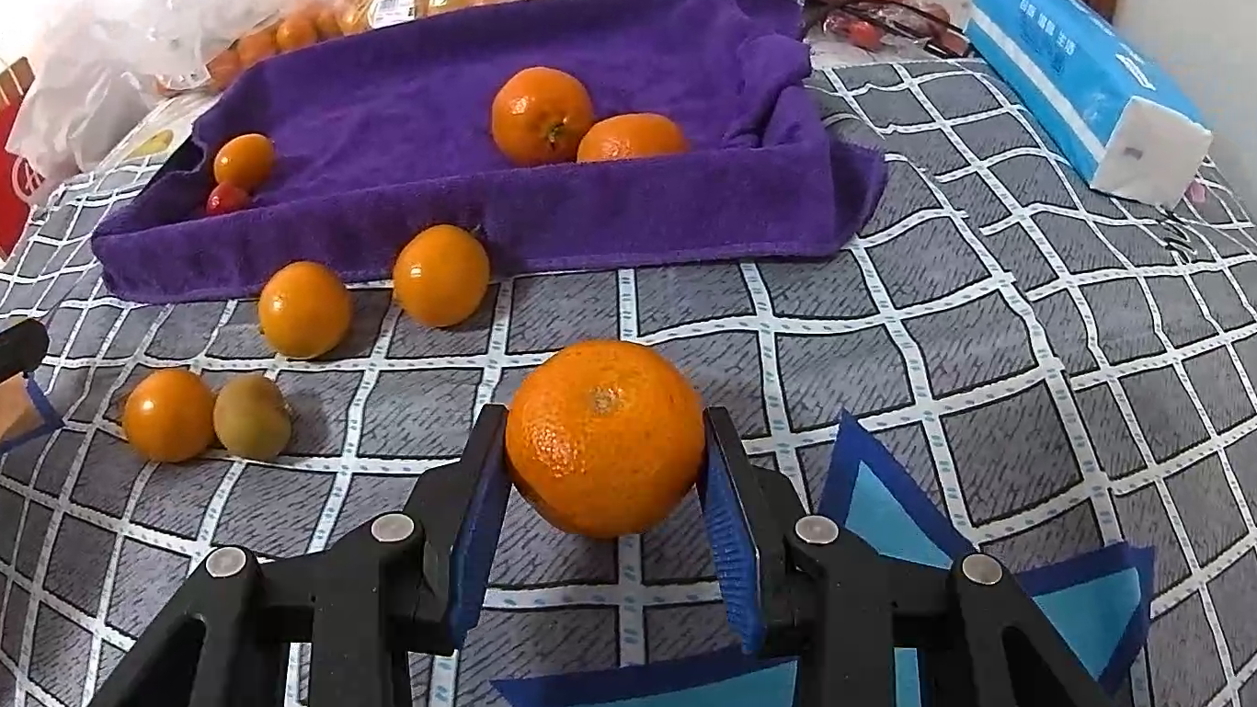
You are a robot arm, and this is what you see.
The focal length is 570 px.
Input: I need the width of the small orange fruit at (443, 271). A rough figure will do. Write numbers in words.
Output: three centimetres
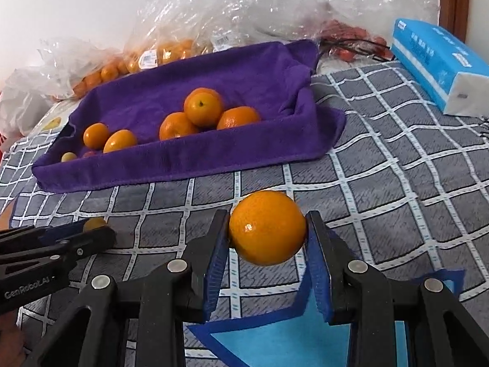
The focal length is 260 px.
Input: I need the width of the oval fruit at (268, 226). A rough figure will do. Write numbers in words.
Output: three centimetres
